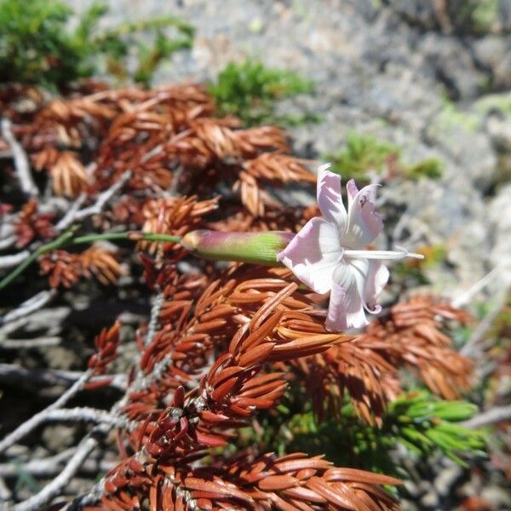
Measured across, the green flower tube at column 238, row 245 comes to 0.4 cm.
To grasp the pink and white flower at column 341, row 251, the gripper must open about 2.5 cm.
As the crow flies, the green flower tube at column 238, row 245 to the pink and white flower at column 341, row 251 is 1.6 cm.
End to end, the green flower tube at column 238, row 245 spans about 1.7 cm.
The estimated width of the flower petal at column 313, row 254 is 1.0 cm.
